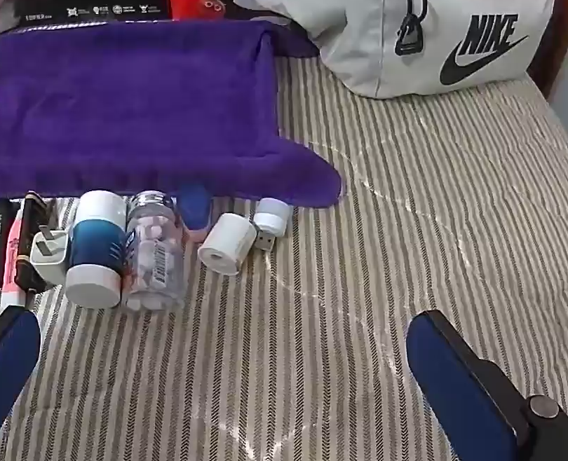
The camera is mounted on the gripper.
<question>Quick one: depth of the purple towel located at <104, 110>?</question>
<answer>36.4 centimeters or so.</answer>
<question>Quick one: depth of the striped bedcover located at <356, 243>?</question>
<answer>31.0 centimeters or so.</answer>
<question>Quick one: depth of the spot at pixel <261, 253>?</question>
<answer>29.9 centimeters or so.</answer>
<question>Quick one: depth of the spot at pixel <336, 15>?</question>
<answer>35.7 centimeters or so.</answer>
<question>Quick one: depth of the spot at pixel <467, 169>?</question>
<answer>36.5 centimeters or so.</answer>
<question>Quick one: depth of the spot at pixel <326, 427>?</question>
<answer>23.3 centimeters or so.</answer>
